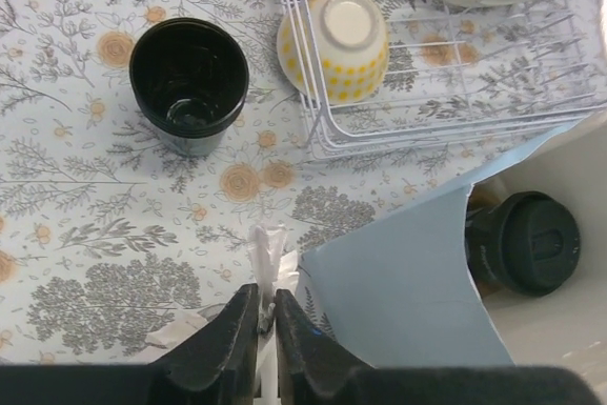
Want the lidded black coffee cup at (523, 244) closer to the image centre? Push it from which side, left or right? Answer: right
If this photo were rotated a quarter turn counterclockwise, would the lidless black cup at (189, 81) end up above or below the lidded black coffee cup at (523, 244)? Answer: below
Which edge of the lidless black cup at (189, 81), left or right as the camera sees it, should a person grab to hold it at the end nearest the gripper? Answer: right
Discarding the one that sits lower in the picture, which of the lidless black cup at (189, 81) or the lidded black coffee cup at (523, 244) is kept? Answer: the lidless black cup
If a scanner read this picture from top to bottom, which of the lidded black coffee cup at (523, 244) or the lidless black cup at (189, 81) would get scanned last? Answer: the lidded black coffee cup
